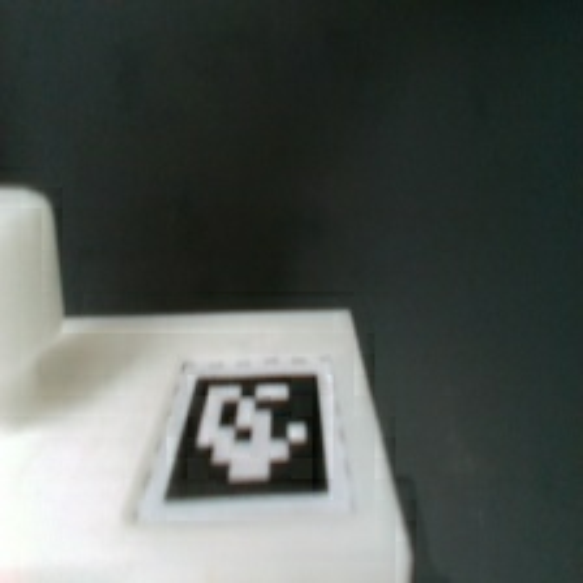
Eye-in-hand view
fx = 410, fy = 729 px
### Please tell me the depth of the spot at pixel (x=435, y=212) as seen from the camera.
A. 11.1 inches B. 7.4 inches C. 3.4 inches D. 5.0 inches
D

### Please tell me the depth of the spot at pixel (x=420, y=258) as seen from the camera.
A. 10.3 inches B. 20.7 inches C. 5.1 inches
C

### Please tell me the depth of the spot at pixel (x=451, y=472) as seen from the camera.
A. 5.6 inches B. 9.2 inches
A

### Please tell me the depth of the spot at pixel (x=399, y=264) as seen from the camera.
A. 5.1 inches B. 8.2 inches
A

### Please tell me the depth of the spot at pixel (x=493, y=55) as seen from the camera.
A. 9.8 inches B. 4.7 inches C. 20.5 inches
B

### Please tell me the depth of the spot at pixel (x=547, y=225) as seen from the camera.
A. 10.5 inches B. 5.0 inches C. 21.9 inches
B

